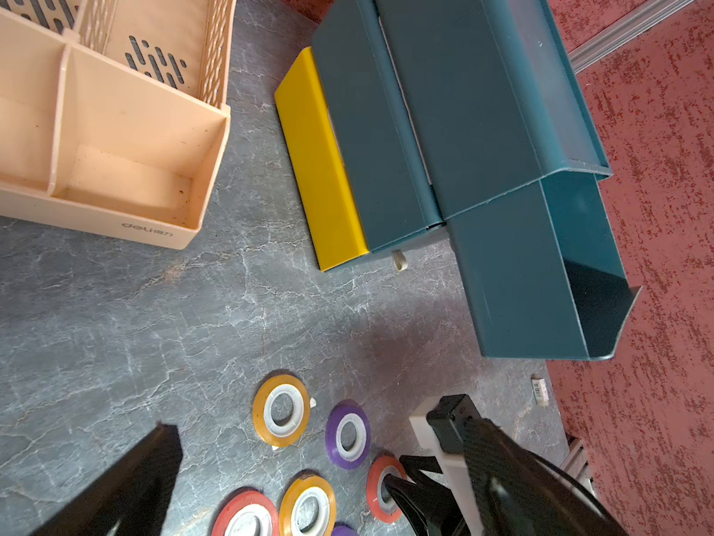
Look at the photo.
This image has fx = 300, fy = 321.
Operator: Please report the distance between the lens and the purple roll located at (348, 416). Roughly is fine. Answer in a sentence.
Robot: In camera coordinates, the purple roll located at (348, 416) has a depth of 30cm.
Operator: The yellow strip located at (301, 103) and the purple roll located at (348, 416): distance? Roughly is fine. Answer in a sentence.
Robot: The yellow strip located at (301, 103) and the purple roll located at (348, 416) sit about 30cm from each other.
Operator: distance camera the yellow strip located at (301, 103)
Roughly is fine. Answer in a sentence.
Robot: The yellow strip located at (301, 103) lies at roughly 30cm from the camera.
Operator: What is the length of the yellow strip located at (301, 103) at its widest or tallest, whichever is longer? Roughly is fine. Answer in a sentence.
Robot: The length of the yellow strip located at (301, 103) is about 19cm.
